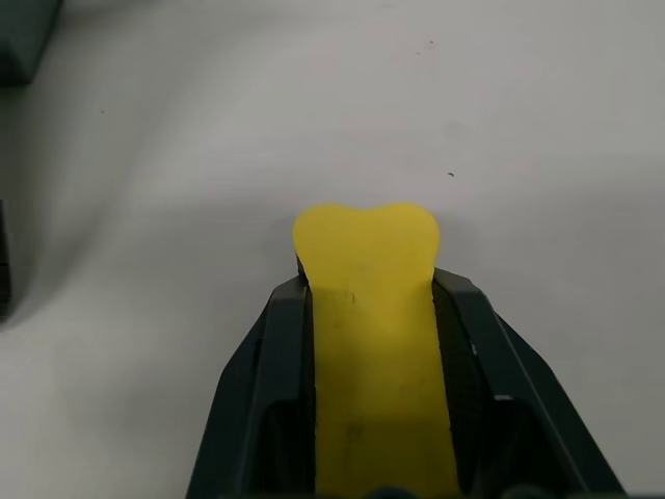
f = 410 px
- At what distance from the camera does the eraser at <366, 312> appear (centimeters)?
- 8.8 centimeters
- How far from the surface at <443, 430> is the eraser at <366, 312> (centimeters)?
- 2.7 centimeters
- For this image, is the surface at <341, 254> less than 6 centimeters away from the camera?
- no
